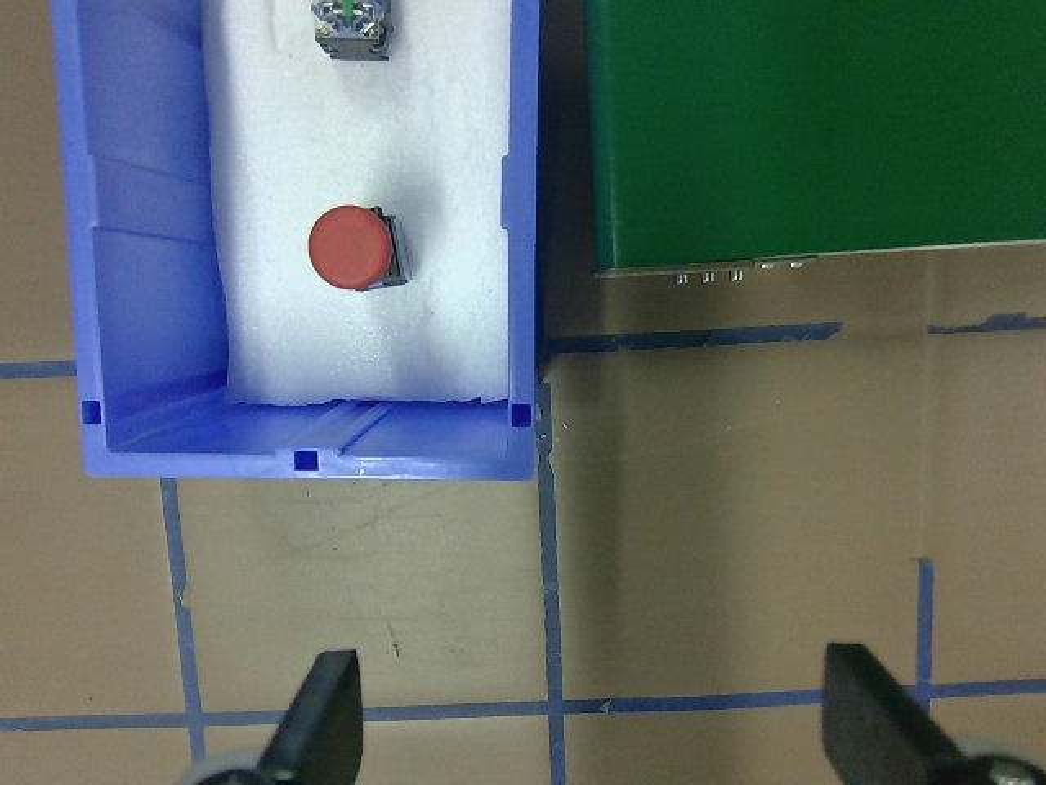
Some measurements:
From this photo, how wide is the red-capped button at 350,241? Round it.
4 cm
What's the depth to the red-capped button at 350,241? Round it.
36 cm
